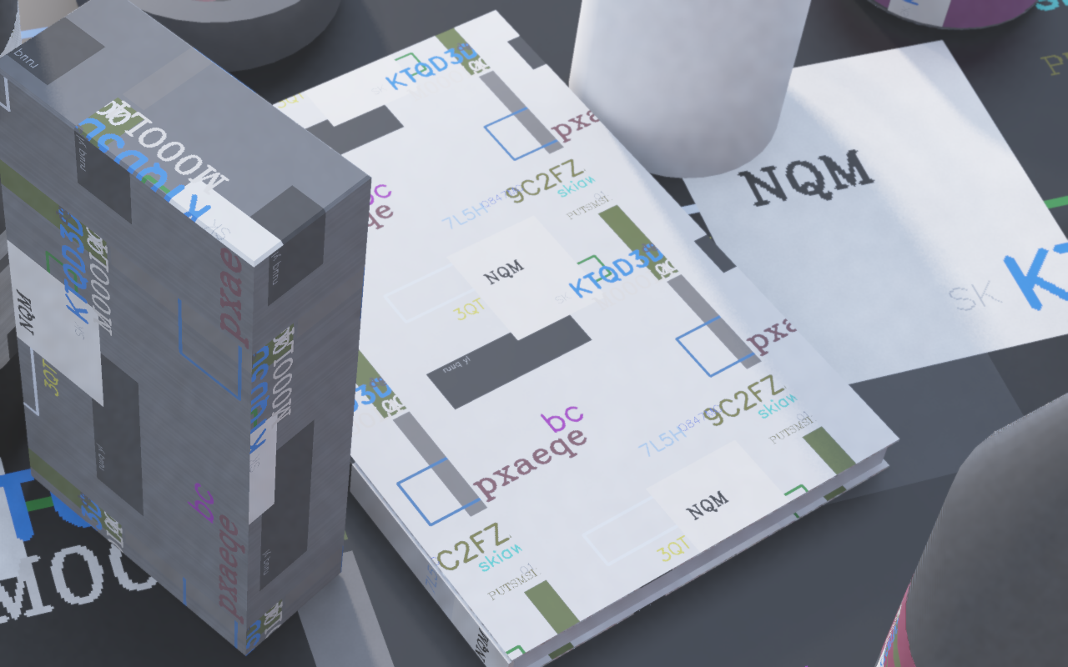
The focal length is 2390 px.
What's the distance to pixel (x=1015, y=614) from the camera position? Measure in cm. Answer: 48.4
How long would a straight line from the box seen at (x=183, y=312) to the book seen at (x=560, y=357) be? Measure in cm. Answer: 18.4
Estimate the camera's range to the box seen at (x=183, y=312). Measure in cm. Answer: 58.2
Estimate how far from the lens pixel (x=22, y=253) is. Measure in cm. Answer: 62.5
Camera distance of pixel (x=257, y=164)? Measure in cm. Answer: 56.4
